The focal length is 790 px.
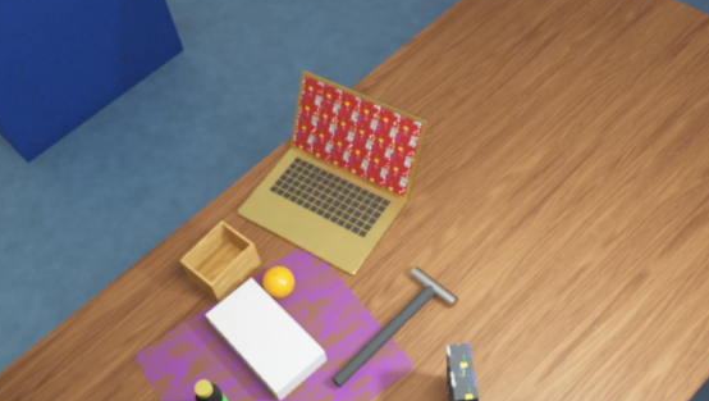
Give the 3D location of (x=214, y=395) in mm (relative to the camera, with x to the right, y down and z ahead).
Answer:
(-258, 359, 1431)

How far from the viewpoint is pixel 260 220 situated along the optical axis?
1777mm

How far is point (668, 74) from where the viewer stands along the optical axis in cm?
192.7

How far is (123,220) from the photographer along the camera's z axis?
2786 millimetres

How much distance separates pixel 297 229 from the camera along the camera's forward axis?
5.751 ft

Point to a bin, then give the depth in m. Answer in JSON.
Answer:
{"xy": [218, 259], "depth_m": 1.735}

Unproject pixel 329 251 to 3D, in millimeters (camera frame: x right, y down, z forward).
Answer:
(-55, 112, 1712)

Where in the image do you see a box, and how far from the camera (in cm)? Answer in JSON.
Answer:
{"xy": [266, 338], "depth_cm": 156.8}

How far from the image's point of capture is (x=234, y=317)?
1.603 meters

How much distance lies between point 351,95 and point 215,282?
0.508 m

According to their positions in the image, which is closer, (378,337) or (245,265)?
(378,337)

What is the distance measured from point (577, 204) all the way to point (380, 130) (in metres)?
0.452

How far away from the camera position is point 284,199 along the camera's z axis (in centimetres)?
180.6

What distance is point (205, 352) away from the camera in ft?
5.275

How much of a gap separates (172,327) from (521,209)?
2.611 ft

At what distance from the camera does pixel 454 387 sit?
4.412 feet

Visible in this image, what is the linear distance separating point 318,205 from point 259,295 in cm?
26.9
